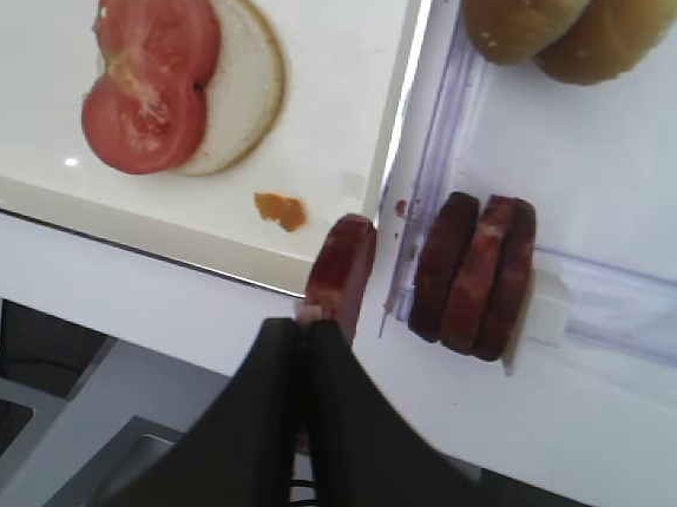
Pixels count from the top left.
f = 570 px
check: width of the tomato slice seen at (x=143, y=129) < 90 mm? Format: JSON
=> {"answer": true}
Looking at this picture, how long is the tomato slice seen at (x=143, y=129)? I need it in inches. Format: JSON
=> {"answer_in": 2.3}
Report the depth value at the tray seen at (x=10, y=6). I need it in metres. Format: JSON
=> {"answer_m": 0.288}
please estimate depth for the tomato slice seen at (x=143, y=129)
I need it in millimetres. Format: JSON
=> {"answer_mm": 254}
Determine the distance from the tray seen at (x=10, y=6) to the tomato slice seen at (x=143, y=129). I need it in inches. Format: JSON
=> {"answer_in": 4.1}
